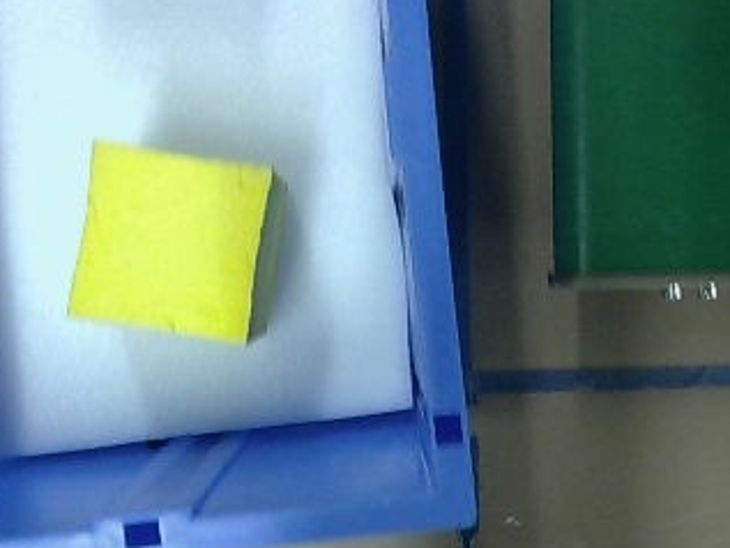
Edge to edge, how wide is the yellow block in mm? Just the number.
58
